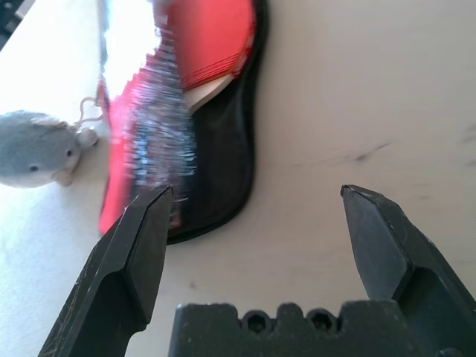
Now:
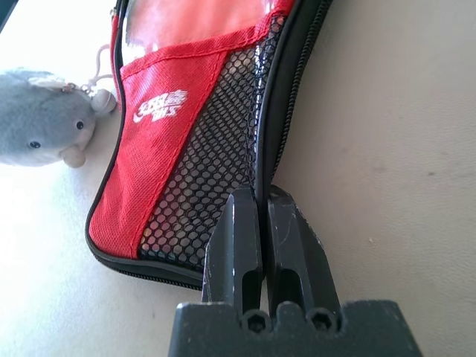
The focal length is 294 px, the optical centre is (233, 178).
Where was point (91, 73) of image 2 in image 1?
[76, 117]
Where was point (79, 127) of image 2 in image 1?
[68, 155]
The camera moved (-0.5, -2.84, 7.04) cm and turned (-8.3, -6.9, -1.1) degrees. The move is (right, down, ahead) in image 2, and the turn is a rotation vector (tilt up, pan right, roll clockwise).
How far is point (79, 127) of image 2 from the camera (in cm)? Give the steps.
In image 1: (68, 155)
Lens distortion: small
Corrected for the turn = (68, 155) rotated by (8.3, 6.9, 1.1) degrees = (110, 111)
Parallax in x = 110 - 79 = 31 px
Pixels from centre = 110 - 233 = -123 px
Depth = (focal length · move right - pixels from centre · move ahead) / parallax = (294 · (-0.5) - (-123) · 7.04) / 31 = (-147 - (-865.92)) / 31 = 718.92 / 31 = 23.2 cm
